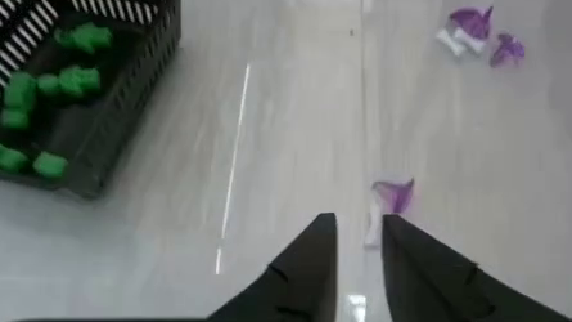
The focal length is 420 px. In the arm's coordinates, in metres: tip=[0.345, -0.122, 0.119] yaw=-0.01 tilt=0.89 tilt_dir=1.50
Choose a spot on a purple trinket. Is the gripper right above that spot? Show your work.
Purple trinket: at (393, 193)
Going straight down, the gripper lands at: (324, 316)
Error right in the picture ≈ 0.040 m
Error up in the picture ≈ 0.068 m
Picture right, in the arm's axes = (cos(yaw), sin(yaw)) = (cos(-0.01), sin(-0.01)) = (1.000, -0.010)
Picture up, in the arm's axes = (-sin(yaw), cos(yaw)) = (0.010, 1.000)
Move = error right · picture right + error up · picture up = 0.040 · (1.000, -0.010) + 0.068 · (0.010, 1.000) = (0.041, 0.068) m
Goal = tip + move = (0.345, -0.122) + (0.041, 0.068) = (0.386, -0.054) m
Length of the move = √(0.041² + 0.068²) = 0.079 m
Lined up (within 0.02 m)? 0.079 ≥ 0.02, so no
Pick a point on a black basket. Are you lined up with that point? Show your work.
Black basket: at (49, 66)
Going straight down, the gripper lands at: (324, 316)
Error right in the picture ≈ -0.183 m
Error up in the picture ≈ 0.150 m
Picture right, in the arm's axes = (cos(yaw), sin(yaw)) = (cos(-0.01), sin(-0.01)) = (1.000, -0.010)
Picture up, in the arm's axes = (-sin(yaw), cos(yaw)) = (0.010, 1.000)
Move = error right · picture right + error up · picture up = -0.183 · (1.000, -0.010) + 0.150 · (0.010, 1.000) = (-0.181, 0.152) m
Goal = tip + move = (0.345, -0.122) + (-0.181, 0.152) = (0.164, 0.030) m
Length of the move = √((-0.181)² + 0.152²) = 0.236 m
Lined up (within 0.02 m)? 0.236 ≥ 0.02, so no
